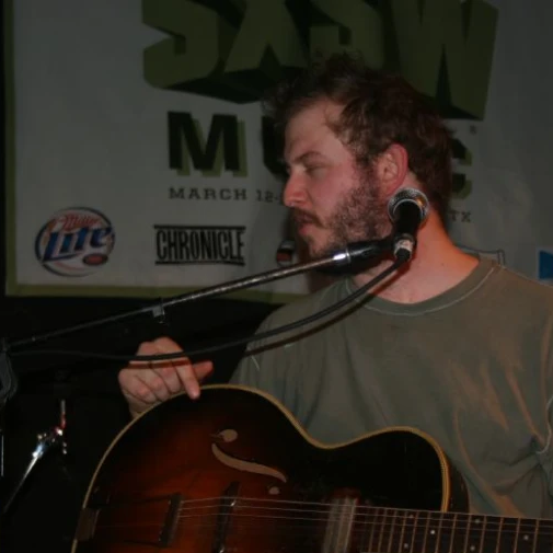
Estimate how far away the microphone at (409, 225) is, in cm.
208.2
